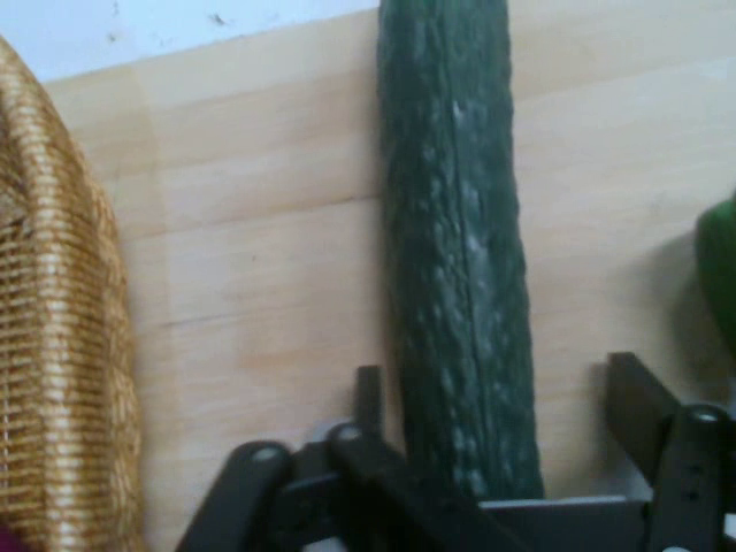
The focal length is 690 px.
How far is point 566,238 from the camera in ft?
0.686

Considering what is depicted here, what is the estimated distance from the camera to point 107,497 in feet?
0.540

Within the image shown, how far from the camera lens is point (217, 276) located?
0.224 m

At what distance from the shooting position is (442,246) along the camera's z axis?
0.180 metres

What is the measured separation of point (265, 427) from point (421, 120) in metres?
0.101

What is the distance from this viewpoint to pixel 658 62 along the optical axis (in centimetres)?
21.7

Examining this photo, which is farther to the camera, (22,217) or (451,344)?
(22,217)

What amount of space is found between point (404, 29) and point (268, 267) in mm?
83

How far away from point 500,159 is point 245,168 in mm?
89

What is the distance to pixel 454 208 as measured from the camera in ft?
0.593

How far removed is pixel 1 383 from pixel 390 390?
125 mm

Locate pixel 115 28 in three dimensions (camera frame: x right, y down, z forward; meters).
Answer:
(-0.102, -0.100, 0.283)

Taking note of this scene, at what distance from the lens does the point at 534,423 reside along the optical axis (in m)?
0.179

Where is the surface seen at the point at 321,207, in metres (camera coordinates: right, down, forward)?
(-0.015, -0.022, 0.224)

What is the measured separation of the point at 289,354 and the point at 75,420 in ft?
0.234

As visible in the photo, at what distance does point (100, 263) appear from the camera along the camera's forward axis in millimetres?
183

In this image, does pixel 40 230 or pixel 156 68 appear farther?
pixel 156 68

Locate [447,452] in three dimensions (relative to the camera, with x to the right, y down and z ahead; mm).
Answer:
(19, 43, 170)

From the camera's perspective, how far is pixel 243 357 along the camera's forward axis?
21.6 centimetres

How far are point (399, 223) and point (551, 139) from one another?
0.062 metres
